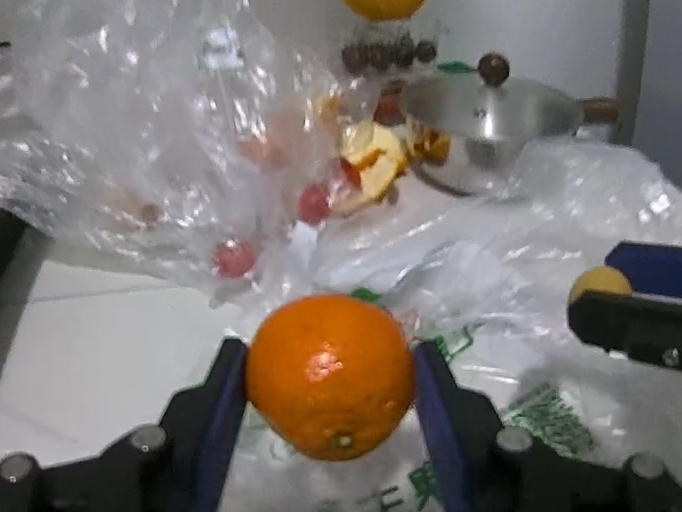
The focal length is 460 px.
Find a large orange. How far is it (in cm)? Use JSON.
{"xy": [327, 361], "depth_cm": 10.0}
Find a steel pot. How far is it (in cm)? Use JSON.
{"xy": [469, 127], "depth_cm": 33.8}
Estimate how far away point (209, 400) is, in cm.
9.0
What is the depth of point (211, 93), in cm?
29.0
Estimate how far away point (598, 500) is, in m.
0.061
